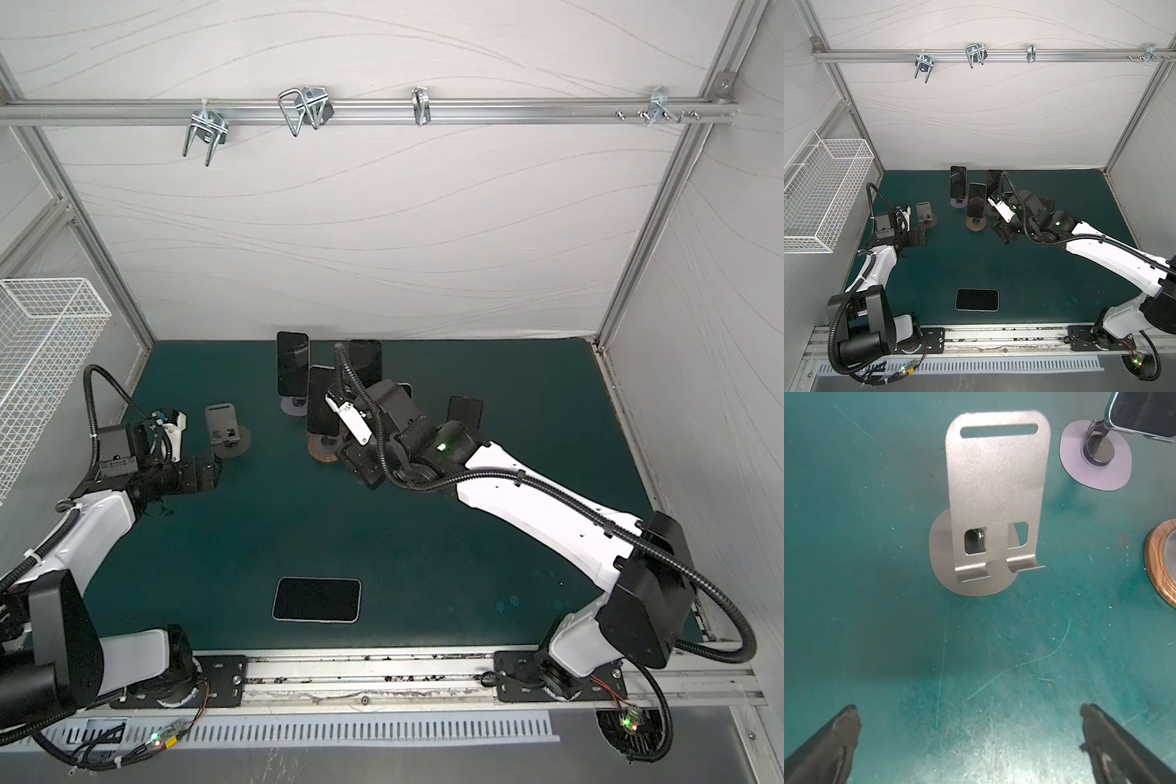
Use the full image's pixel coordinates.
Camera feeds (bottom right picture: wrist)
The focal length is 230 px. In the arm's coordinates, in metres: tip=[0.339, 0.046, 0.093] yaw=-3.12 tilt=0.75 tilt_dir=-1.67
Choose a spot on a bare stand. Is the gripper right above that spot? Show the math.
Bare stand: at (996, 481)
Going straight down, the gripper lands at: (955, 696)
Error right in the picture ~ 0.016 m
Error up in the picture ~ 0.115 m
Picture right, in the arm's axes = (cos(yaw), sin(yaw)) = (cos(-3.12), sin(-3.12)) = (-1.000, -0.022)
Picture up, in the arm's axes = (-sin(yaw), cos(yaw)) = (0.022, -1.000)
Move = error right * picture right + error up * picture up = 0.016 * (-1.000, -0.022) + 0.115 * (0.022, -1.000) = (-0.013, -0.115) m
Target = tip + move = (0.339, 0.046) + (-0.013, -0.115) = (0.326, -0.069) m
Length of the move = sqrt((-0.013)**2 + (-0.115)**2) = 0.116 m
Lined up (within 0.02 m)? 0.116 >= 0.02, so no
